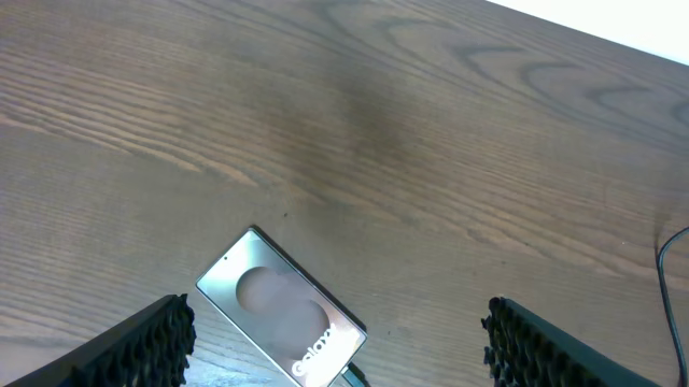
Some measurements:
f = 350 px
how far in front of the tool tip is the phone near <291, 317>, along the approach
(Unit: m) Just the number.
0.185

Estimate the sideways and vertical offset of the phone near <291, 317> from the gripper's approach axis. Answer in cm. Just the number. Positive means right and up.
[-5.5, -19.0]

